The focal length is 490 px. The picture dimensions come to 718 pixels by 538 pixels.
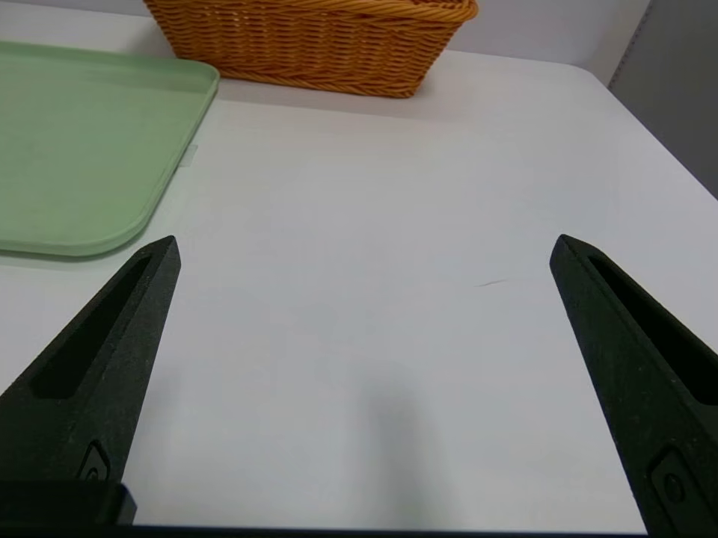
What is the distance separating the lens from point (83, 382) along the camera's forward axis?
7.2 cm

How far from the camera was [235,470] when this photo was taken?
0.18 metres

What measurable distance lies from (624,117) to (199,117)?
0.40 metres

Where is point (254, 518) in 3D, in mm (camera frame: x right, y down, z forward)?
(-36, 87, 165)

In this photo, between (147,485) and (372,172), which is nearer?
(147,485)

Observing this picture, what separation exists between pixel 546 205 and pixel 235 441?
0.26 m

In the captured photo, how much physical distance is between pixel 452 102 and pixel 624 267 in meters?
0.23

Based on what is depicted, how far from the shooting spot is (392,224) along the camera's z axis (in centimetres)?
30.4

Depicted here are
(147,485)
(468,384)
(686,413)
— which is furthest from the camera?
(468,384)

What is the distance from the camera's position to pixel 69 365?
0.08m

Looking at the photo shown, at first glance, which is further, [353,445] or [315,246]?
[315,246]

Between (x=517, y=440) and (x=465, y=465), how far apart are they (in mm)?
27

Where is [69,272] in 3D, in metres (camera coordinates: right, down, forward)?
(-0.147, 0.002, 0.234)

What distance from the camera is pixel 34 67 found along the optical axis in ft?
1.30

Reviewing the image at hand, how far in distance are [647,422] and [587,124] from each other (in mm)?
445

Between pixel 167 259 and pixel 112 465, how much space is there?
0.05 metres

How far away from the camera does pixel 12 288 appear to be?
0.726 feet

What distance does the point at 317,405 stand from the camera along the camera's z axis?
202 millimetres

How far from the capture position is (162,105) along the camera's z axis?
376 mm

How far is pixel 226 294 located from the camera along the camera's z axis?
0.24 m

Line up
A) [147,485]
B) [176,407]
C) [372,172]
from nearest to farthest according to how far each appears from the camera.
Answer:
[147,485]
[176,407]
[372,172]

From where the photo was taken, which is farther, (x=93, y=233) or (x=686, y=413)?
(x=93, y=233)

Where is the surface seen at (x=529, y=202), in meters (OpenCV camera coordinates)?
(0.118, -0.047, 0.347)
